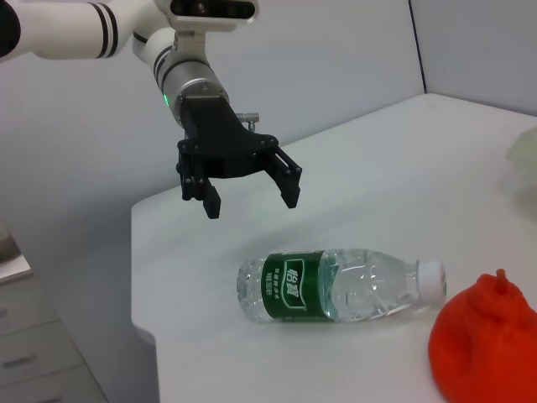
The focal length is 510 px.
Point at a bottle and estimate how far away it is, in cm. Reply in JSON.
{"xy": [334, 285], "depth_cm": 41.6}
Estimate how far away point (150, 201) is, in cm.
88.5
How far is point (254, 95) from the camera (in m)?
0.90
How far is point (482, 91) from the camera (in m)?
0.83
